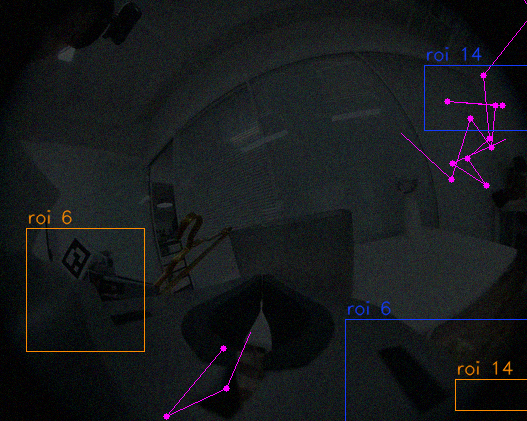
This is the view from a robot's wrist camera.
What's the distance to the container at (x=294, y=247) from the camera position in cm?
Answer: around 25 cm
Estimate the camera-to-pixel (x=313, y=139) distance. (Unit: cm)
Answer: around 70 cm
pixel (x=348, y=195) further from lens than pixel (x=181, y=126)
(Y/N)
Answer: N
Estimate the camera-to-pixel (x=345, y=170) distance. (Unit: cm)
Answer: around 63 cm
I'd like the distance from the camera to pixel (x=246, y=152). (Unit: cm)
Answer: around 89 cm
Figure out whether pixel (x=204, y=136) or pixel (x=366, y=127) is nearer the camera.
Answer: pixel (x=366, y=127)
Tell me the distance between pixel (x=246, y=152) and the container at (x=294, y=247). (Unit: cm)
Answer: around 85 cm
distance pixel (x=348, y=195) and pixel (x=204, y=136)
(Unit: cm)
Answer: around 136 cm
